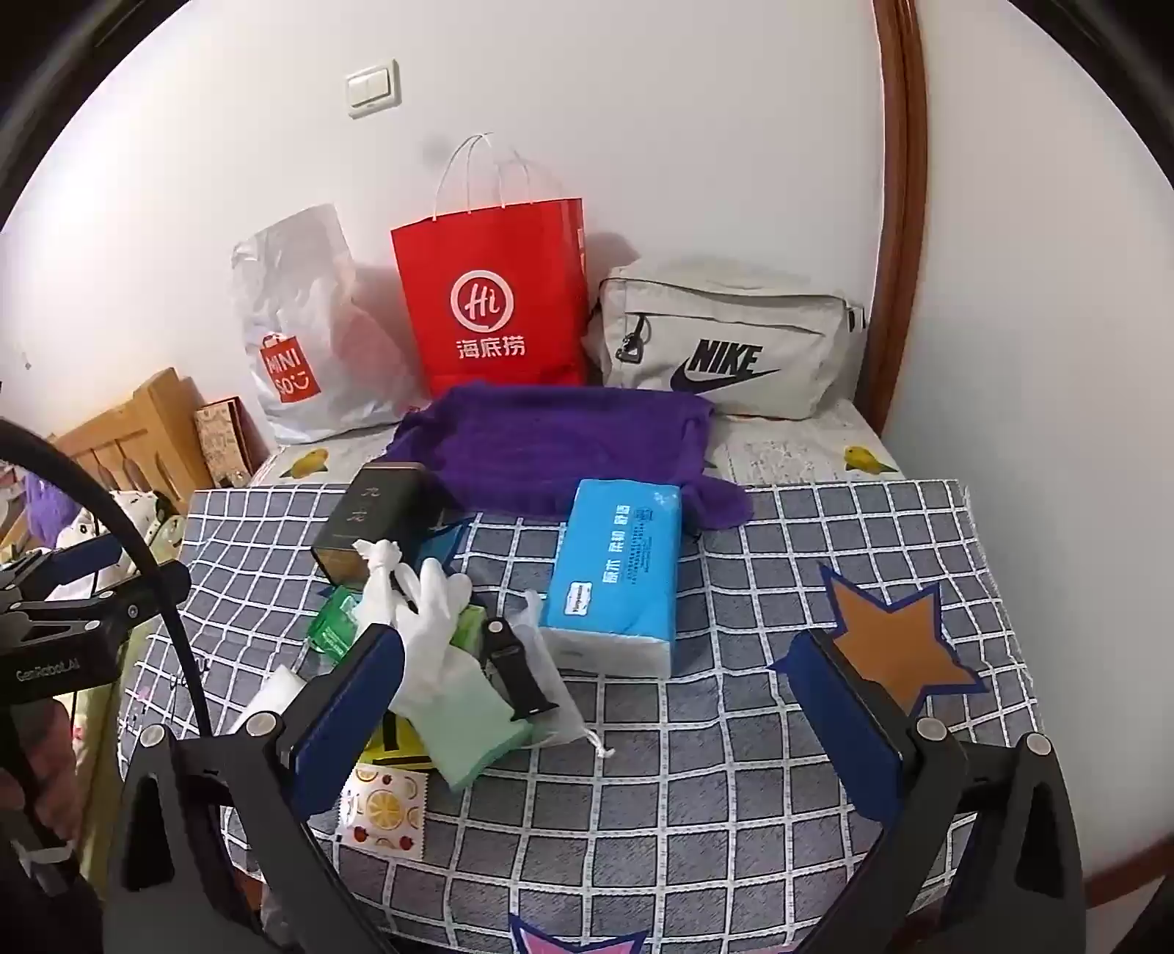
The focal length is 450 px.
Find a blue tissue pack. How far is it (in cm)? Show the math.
Position in the image: (609, 610)
Edge pixels: (553, 574), (675, 580)
Apparent span = √((675 − 553)² + (580 − 574)²) = 122 px
Physical span ≈ 8.5 cm
Distance from the camera = focal length × physical span / apparent span = 450 × 8.5 / 122 = 31.4 cm
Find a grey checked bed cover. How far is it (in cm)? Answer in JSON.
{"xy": [719, 833], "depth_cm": 20.5}
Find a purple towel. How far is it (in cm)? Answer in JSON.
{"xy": [503, 448], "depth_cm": 52.6}
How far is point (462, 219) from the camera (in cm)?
45.2
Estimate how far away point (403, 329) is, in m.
0.663
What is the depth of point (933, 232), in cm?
44.5
